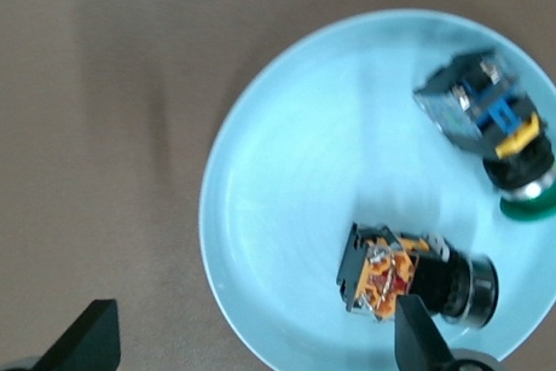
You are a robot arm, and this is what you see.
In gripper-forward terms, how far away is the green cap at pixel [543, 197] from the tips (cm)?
4.9cm
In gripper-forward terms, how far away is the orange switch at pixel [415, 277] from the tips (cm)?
4.1cm
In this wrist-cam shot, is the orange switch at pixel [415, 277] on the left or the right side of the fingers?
right
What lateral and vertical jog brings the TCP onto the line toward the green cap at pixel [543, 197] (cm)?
right 12.5cm; up 2.8cm
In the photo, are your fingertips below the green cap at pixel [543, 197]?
yes
